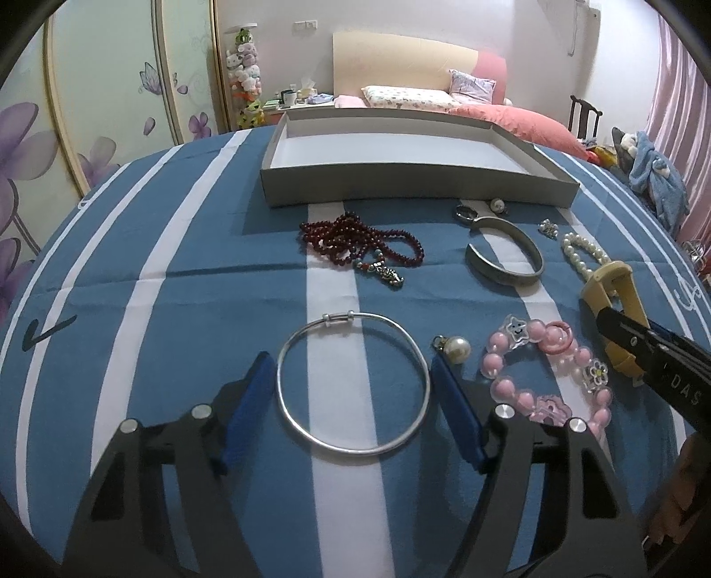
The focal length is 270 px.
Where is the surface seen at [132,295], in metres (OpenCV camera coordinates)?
(-0.157, 0.004, 0.146)

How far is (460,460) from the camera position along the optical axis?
94 millimetres

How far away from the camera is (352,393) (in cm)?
11.5

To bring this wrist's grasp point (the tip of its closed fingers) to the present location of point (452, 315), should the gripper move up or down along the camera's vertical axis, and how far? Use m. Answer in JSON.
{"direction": "up", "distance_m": 0.021}

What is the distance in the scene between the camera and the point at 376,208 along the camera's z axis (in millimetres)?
205

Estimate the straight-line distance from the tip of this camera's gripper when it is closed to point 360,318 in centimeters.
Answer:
2.3

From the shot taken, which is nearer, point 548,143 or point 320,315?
point 320,315

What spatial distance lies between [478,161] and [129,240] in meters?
0.39

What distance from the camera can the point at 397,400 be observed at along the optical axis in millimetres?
113

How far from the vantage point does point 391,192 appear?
0.681 feet

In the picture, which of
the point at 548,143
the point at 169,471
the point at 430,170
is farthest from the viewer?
the point at 548,143

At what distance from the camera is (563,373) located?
0.12 metres

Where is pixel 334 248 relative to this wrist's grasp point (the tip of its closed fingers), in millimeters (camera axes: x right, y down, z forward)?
(-13, -61, 40)

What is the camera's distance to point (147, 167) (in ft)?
1.02

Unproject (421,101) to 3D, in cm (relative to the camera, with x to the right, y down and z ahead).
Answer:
(43.5, -123.5, 143.8)

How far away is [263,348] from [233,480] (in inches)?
2.62

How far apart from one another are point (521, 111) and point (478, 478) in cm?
159.5

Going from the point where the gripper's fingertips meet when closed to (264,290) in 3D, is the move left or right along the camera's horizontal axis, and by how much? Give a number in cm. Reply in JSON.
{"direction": "left", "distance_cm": 5.2}

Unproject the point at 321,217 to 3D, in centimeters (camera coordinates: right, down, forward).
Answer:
(-2.4, -5.4, 19.6)

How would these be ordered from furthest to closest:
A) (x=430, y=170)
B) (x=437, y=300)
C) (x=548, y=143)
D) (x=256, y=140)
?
(x=548, y=143) > (x=256, y=140) > (x=430, y=170) > (x=437, y=300)

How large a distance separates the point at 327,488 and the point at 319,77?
7.546 feet

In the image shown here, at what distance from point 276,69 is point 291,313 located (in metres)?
2.24

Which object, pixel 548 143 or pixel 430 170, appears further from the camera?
pixel 548 143

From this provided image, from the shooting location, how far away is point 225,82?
1.44 metres

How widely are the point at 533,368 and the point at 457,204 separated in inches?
5.91

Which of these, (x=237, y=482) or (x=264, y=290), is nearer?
(x=237, y=482)

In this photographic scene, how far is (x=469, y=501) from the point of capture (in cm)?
8.1
